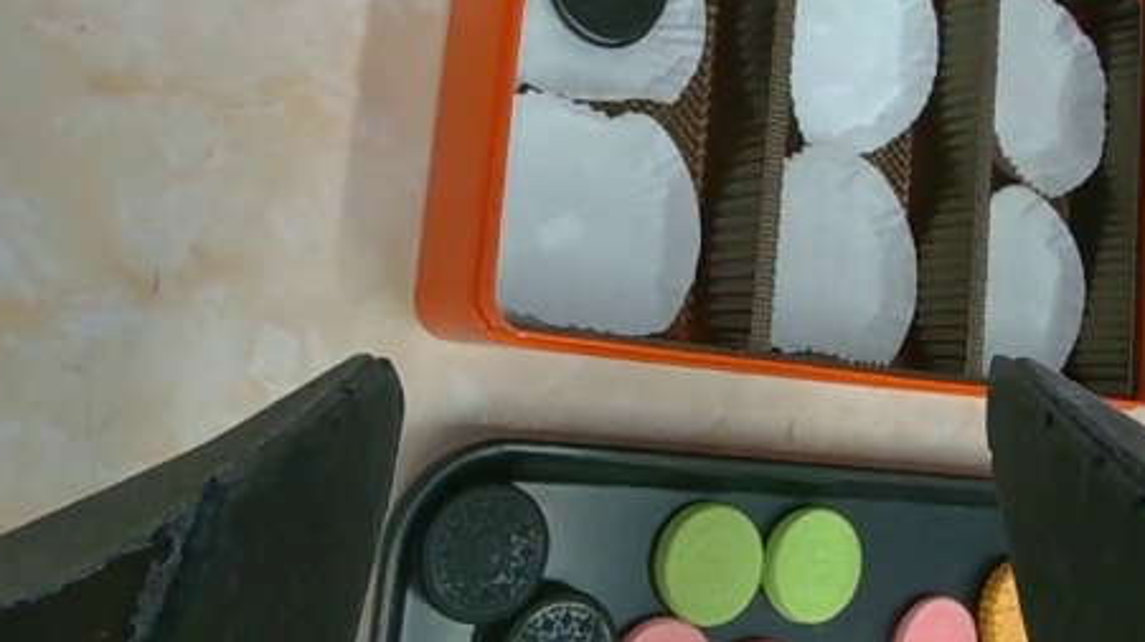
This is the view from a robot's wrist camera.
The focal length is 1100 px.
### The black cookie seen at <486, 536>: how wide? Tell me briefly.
Side to side, the width of the black cookie seen at <486, 536> is about 4.2 centimetres.

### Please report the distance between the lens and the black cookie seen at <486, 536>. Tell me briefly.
The distance between the lens and the black cookie seen at <486, 536> is 35.7 centimetres.

